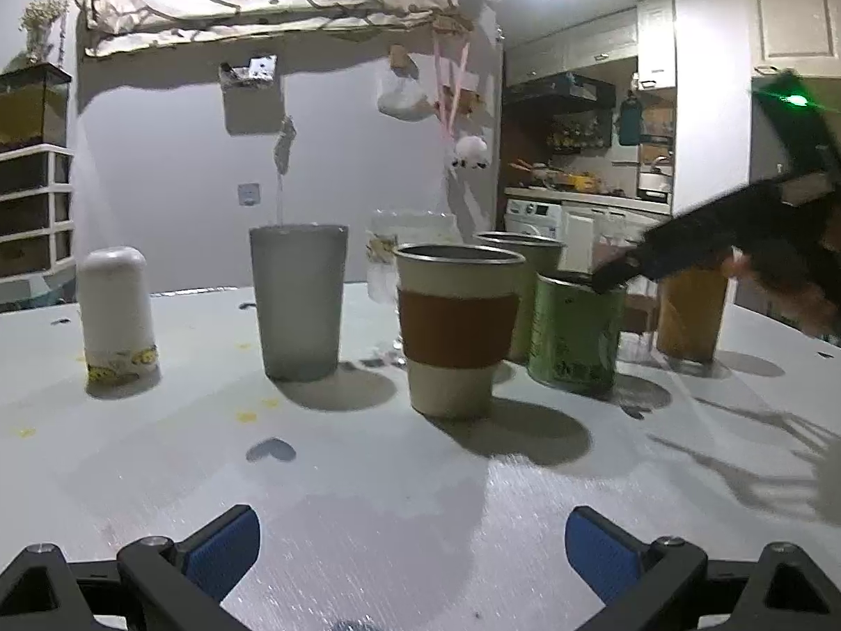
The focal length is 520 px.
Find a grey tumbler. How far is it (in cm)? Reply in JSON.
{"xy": [295, 261], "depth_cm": 35.0}
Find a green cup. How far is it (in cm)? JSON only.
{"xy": [574, 349], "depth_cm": 37.9}
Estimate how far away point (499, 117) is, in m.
1.316
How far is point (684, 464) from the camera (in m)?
0.287
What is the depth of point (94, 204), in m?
1.071
